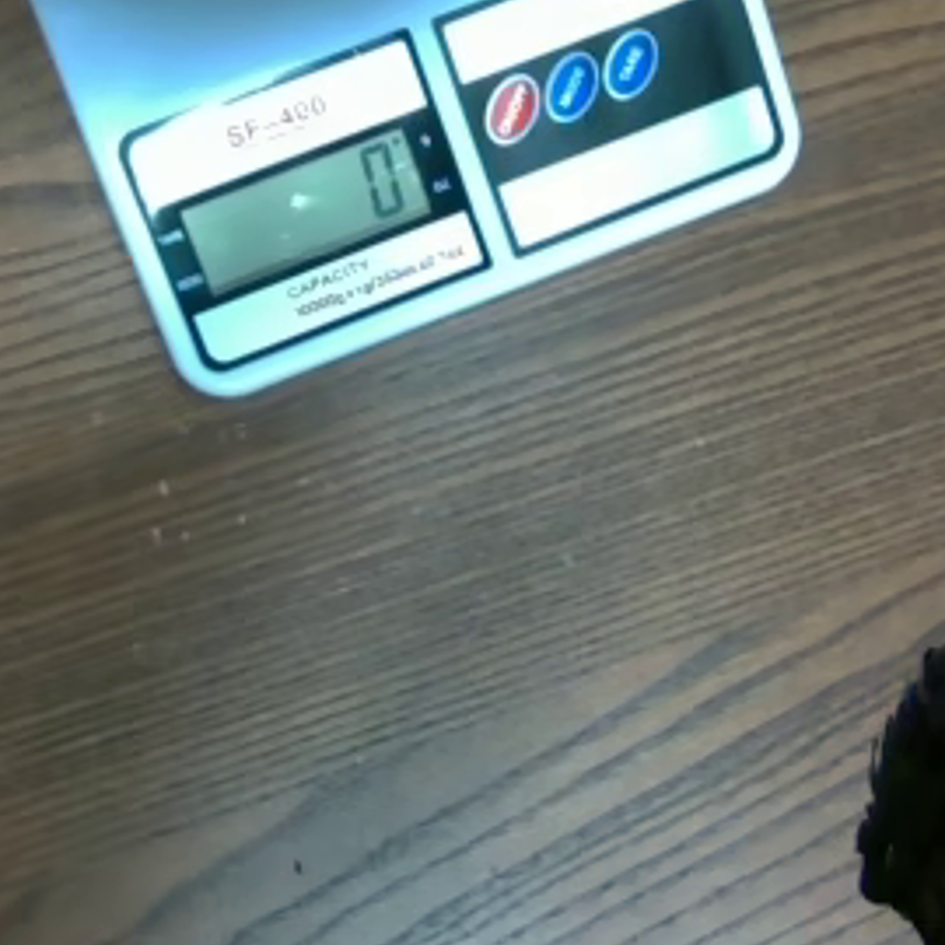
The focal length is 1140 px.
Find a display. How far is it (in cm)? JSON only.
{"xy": [344, 197], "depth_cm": 25.0}
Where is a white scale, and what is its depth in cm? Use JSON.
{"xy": [414, 103], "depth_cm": 24.9}
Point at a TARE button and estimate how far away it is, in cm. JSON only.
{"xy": [631, 61], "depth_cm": 25.3}
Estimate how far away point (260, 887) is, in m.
0.271
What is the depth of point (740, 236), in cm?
27.5
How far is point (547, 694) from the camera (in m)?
0.275
